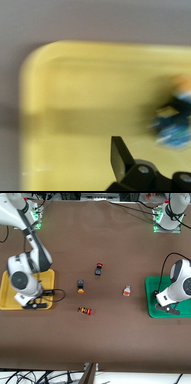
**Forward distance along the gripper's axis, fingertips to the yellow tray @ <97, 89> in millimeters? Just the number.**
67

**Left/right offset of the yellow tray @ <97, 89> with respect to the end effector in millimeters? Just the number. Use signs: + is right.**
45

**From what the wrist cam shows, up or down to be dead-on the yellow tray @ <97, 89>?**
up

